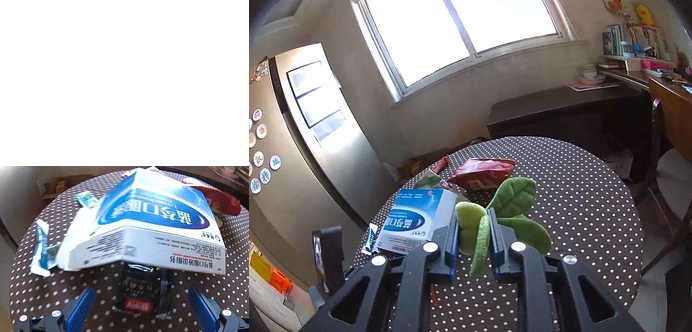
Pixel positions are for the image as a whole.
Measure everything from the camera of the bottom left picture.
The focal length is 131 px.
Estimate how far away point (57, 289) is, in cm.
11.2
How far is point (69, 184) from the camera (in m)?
1.043
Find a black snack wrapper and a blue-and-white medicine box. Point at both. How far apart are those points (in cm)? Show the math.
Black snack wrapper: pixel (143, 292), depth ≈ 11.7 cm
Blue-and-white medicine box: pixel (147, 222), depth ≈ 9.8 cm
Gap in the image plane ≈ 6.0 cm
Depth gap = 11.7 − 9.8 = 1.9 cm
Distance = √(gap in the image plane² + depth gap²) = √(6.0² + 1.9²) = 6.3 cm
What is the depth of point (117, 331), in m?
0.099
